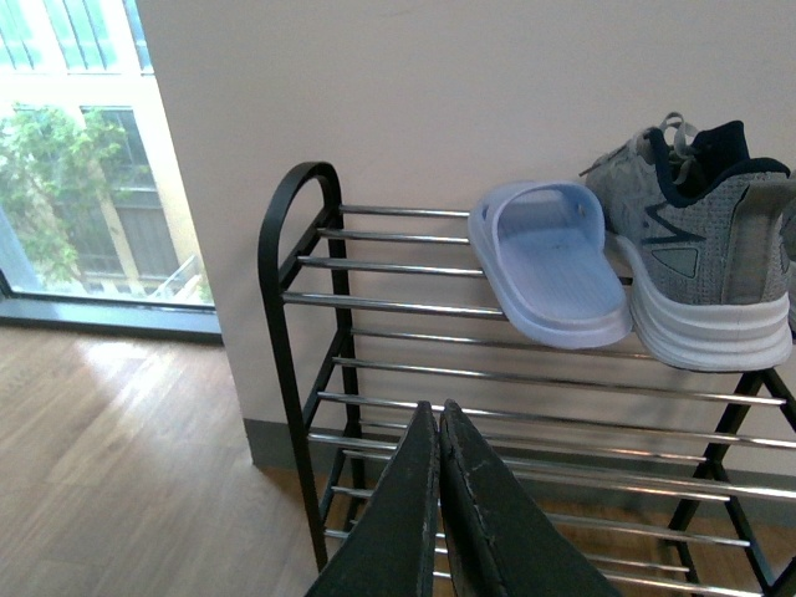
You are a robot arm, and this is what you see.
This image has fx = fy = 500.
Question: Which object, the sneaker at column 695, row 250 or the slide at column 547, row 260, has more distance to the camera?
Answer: The slide.

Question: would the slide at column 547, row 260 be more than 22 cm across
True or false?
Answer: False.

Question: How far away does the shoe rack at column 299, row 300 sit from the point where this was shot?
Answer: Around 38.2 cm.

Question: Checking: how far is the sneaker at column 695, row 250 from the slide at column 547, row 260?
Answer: Around 12.9 cm.

